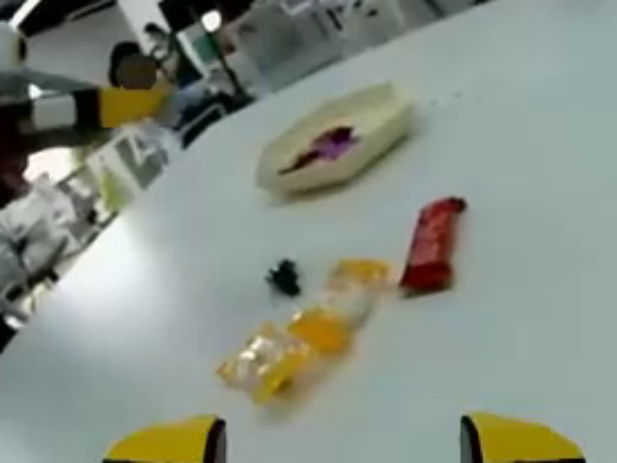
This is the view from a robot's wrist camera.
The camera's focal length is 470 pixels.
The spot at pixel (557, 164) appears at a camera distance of 31 cm.
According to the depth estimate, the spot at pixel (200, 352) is 36 cm from the camera.
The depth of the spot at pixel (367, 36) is 256 cm.
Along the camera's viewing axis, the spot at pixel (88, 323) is 53 cm out.
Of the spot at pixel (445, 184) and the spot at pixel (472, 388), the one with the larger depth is the spot at pixel (445, 184).
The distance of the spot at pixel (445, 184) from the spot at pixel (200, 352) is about 24 cm.
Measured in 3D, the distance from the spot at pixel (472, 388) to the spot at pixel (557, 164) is 19 cm.
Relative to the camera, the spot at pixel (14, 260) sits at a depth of 232 cm.
